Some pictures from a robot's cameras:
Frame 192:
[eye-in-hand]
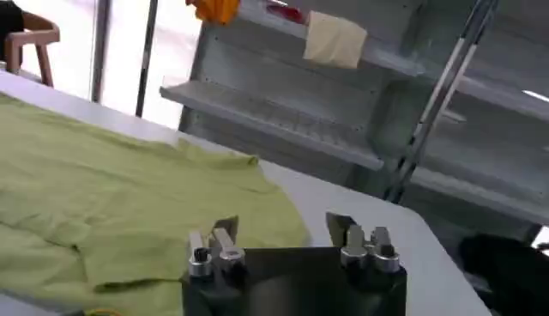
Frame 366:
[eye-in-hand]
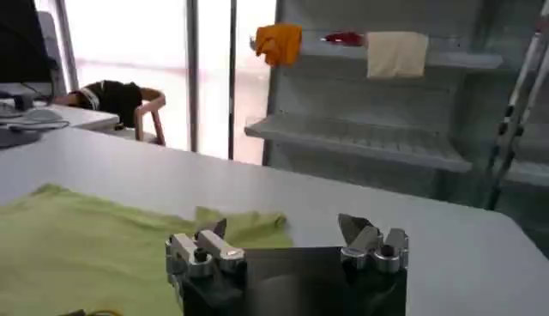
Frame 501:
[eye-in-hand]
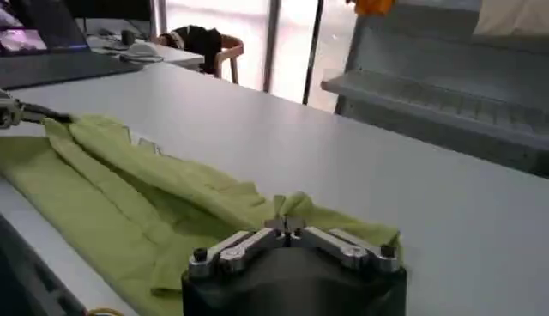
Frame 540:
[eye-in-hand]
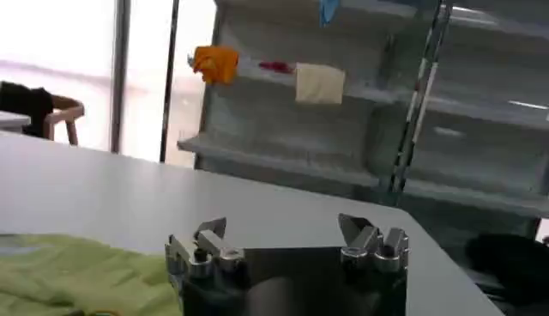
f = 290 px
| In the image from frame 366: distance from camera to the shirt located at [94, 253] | 37 centimetres |
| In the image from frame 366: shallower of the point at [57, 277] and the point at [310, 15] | The point at [57, 277] |
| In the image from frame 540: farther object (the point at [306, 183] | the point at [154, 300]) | The point at [306, 183] |
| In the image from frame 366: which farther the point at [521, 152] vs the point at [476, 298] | The point at [521, 152] |
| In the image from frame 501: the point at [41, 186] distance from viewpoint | 34 centimetres |
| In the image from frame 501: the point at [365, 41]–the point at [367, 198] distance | 126 centimetres |
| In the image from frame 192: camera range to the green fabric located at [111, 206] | 30 centimetres |
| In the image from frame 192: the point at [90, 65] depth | 173 centimetres |
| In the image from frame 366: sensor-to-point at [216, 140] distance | 206 centimetres |
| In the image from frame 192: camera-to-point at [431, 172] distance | 118 centimetres |
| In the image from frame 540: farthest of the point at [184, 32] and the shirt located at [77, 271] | The point at [184, 32] |
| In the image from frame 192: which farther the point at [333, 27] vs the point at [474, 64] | The point at [474, 64] |
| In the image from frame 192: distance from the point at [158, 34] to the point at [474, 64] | 159 centimetres |
